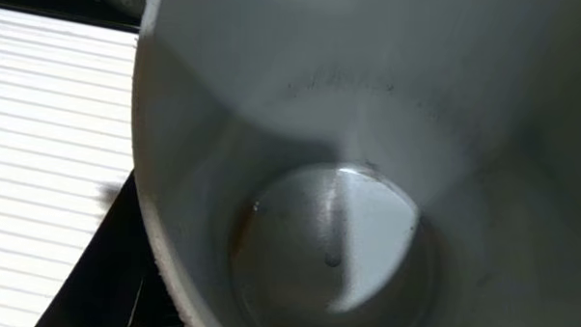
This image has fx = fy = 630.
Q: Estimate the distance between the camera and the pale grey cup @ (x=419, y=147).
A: Roughly 11.0 cm
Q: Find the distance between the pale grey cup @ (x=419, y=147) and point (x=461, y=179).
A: Roughly 1.0 cm
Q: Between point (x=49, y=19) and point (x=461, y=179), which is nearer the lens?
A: Point (x=461, y=179)
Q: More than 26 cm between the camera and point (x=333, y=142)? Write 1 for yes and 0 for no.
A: 0
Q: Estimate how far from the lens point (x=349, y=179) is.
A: Roughly 12.2 cm
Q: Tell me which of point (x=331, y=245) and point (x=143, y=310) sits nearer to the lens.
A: Point (x=143, y=310)
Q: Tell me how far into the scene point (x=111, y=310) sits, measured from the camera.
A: Roughly 6.3 cm
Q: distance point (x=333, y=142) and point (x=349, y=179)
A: Roughly 1.0 cm
